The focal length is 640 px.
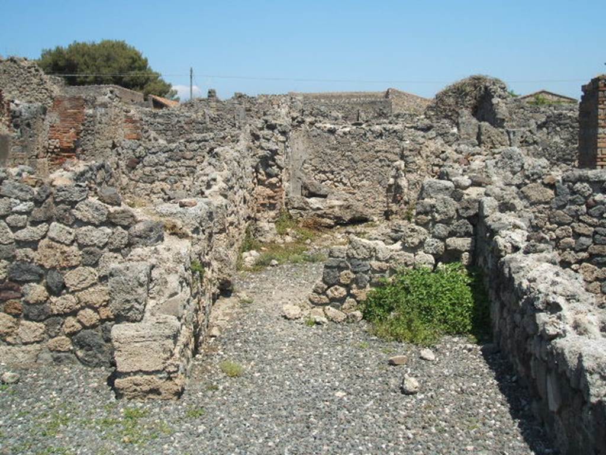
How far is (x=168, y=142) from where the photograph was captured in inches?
514

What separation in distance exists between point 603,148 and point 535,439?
7676 millimetres

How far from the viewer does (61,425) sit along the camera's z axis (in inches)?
190

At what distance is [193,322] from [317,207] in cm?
699

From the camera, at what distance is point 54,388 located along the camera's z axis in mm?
5453

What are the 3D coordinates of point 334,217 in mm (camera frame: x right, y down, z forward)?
(644, -199, 12969)

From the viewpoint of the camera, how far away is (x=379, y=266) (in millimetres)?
7305

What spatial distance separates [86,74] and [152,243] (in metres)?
42.1

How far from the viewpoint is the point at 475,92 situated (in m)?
19.8

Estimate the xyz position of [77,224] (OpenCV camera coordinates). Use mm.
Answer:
(-2059, -24, 5832)

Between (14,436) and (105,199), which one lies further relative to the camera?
(105,199)

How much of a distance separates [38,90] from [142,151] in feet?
39.0

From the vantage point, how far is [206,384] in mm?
5664

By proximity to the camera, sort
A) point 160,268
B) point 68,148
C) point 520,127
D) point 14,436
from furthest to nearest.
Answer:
point 520,127 → point 68,148 → point 160,268 → point 14,436

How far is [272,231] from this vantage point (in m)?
11.7

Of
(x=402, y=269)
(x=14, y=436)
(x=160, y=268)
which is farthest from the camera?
(x=402, y=269)

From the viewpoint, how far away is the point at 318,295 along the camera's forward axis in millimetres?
7555

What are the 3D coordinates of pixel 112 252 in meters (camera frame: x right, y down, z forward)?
(-1.75, 0.22, 5.84)

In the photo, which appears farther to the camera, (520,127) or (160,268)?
(520,127)

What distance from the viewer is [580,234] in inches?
303

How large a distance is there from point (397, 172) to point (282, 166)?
2.55 meters

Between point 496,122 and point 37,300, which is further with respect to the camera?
point 496,122

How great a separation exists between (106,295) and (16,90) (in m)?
17.6
